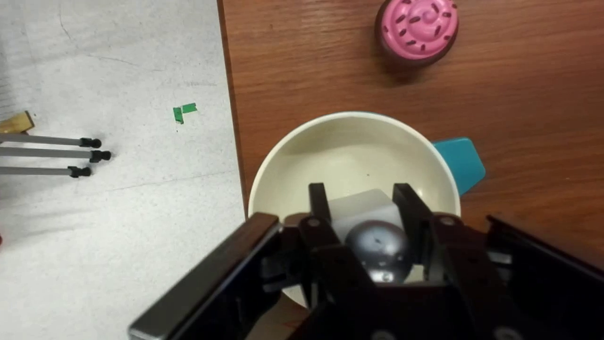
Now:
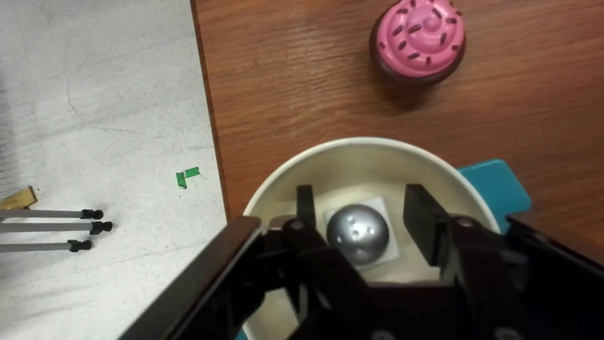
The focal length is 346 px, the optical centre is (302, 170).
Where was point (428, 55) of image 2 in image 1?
[423, 43]
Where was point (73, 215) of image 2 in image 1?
[72, 143]
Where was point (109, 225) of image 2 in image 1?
[108, 154]
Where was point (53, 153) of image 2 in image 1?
[48, 78]
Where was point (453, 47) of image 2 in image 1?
[445, 37]
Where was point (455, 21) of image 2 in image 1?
[449, 14]
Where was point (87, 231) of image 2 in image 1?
[86, 159]
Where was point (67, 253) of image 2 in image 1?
[67, 178]
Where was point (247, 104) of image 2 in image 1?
[262, 66]
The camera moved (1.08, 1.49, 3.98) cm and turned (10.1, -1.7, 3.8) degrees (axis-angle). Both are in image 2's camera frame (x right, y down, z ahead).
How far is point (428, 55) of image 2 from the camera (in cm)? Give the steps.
In image 1: (423, 43)
Lens distortion: small
Corrected for the turn = (423, 43) rotated by (-10.1, 1.7, -3.8) degrees = (422, 100)
Parallax in y = 100 - 55 = 45 px
Pixels from centre = 100 - 170 = -70 px
Depth = (focal length × move down - pixels from centre × move ahead) / parallax = (346 × 1.49 - (-70) × 3.98) / 45 = (515.54 - (-278.6)) / 45 = 794.14 / 45 = 17.6 cm
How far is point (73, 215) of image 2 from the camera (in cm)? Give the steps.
In image 1: (72, 143)
Lens distortion: small
Corrected for the turn = (72, 143) rotated by (-10.1, 1.7, -3.8) degrees = (86, 219)
Parallax in x = 86 - 73 = 13 px
Pixels from centre = 86 - 302 = -216 px
Depth = (focal length × move right - pixels from centre × move ahead) / parallax = (346 × 1.08 - (-216) × 3.98) / 13 = (373.68 - (-859.68)) / 13 = 1233.36 / 13 = 94.9 cm
